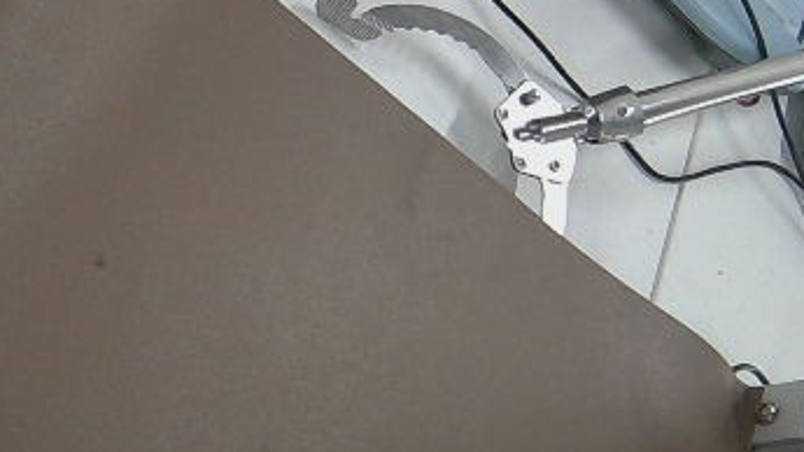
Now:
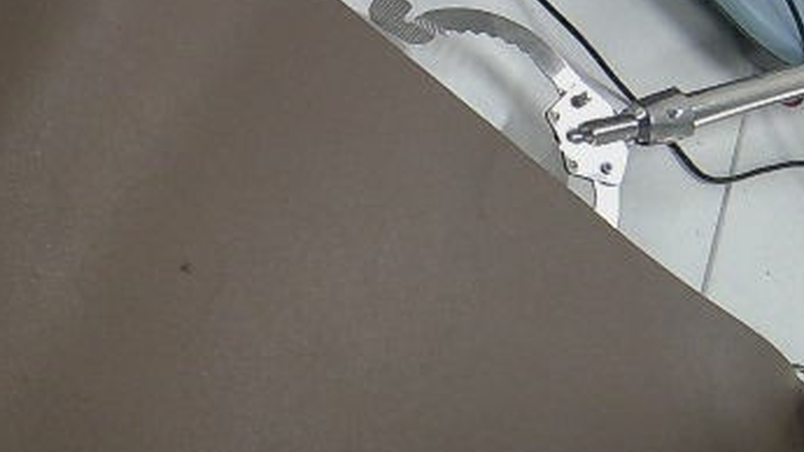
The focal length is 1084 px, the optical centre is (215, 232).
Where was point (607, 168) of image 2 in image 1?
[555, 167]
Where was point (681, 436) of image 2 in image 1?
[614, 435]
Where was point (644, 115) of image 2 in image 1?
[593, 113]
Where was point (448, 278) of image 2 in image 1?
[375, 275]
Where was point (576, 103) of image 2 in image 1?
[525, 101]
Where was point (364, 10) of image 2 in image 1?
[308, 6]
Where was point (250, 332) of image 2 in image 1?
[167, 328]
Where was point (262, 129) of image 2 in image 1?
[184, 123]
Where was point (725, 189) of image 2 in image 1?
[678, 188]
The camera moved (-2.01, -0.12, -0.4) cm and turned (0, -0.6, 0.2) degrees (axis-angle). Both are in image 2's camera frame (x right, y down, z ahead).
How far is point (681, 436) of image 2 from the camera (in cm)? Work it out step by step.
In image 1: (614, 435)
Lens distortion: small
Corrected for the turn = (614, 435) rotated by (0, 0.6, -0.2) degrees = (628, 434)
Disparity in x = 628 - 681 = -53 px
Pixels from centre = 628 - 215 = 413 px
Depth = (focal length * move right - pixels from centre * move ahead) / disparity = (1084 * (-2.01) - 413 * (-0.4)) / (-53) = (-2178.84 - (-165.2)) / (-53) = -2013.64 / (-53) = 38.0 cm
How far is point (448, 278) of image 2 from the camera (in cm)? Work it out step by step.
In image 1: (375, 275)
Lens distortion: small
Corrected for the turn = (375, 275) rotated by (0, 0.6, -0.2) degrees = (387, 274)
Disparity in x = 387 - 448 = -61 px
Pixels from centre = 387 - 215 = 172 px
Depth = (focal length * move right - pixels from centre * move ahead) / disparity = (1084 * (-2.01) - 172 * (-0.4)) / (-61) = (-2178.84 - (-68.8)) / (-61) = -2110.04 / (-61) = 34.6 cm
